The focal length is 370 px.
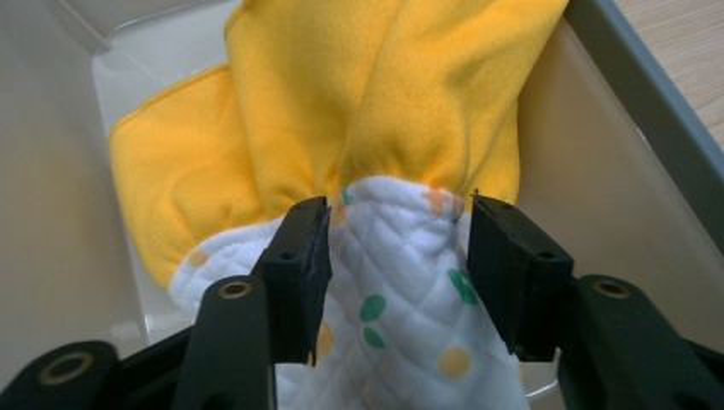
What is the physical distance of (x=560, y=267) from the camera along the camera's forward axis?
0.210 ft

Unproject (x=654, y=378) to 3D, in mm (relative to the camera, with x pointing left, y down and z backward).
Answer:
(-37, 22, -47)

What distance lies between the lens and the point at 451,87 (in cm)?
8.4

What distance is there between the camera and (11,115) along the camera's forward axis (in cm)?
13.2

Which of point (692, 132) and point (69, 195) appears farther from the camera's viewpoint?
point (69, 195)

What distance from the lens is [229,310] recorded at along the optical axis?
0.061 meters

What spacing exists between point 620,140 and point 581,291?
0.224 feet

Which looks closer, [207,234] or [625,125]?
[625,125]

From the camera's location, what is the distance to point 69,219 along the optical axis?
14.1 cm

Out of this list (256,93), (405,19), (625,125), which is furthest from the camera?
(256,93)

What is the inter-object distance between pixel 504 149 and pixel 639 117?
40mm

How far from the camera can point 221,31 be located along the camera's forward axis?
20.3 cm

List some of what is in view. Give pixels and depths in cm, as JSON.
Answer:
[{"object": "yellow cloth", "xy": [359, 84], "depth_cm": 9.6}]

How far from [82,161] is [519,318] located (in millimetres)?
183

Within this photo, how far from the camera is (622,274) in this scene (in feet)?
0.402

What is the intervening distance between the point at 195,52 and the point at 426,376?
19.8 cm

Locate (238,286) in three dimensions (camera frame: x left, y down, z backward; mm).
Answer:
(23, 15, -68)

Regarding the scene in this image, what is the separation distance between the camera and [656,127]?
0.320 feet
